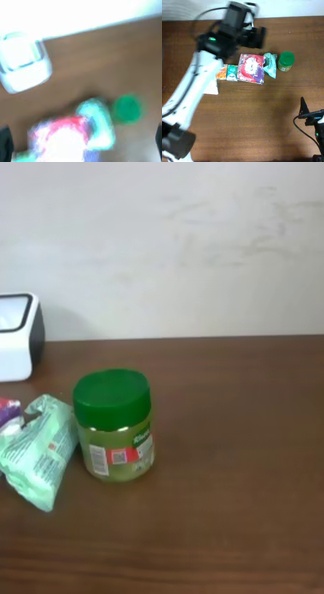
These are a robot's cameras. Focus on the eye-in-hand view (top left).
Query: From the camera's perspective on the wrist, up or down to point at the red packet at pixel (62, 134)? Return JSON.
Result: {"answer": "down"}
Query: How far must I push the gripper forward so the fingertips line up with the red packet at pixel (62, 134)? (Unit: cm) Return JSON.
Result: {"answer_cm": 15.3}
Query: Is the red packet at pixel (62, 134) on the gripper's right or left side? Return JSON.
Result: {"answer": "left"}
Query: What's the forward offset of the scanner at pixel (21, 65) from the fingertips along the tool axis? (Unit: cm) Return JSON.
Result: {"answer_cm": 25.4}
Query: Does the scanner at pixel (21, 65) lie left or right of the jaws? Return JSON.
Result: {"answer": "left"}
